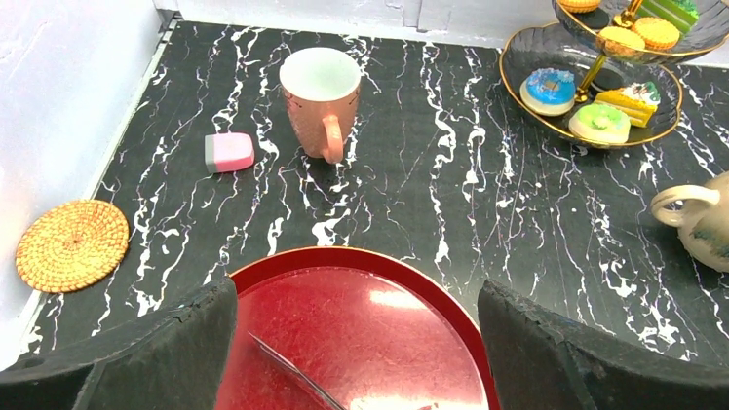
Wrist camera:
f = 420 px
Operator: From the camera's point of view, which way should the gripper move to get away from the beige mug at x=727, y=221, right or left?
Robot: left
Operator: Suppose a check flags an error unless the beige mug sits right of the gripper from the camera's view. Would the check pass?
Robot: yes
Operator: After the wrist spins the camera 360 degrees about its viewing axis, where does the edge coaster at x=73, y=243 appear, left or right?
Robot: left
Operator: Does moving the edge coaster at x=73, y=243 to the image centre require decreasing its x-coordinate?
Robot: no
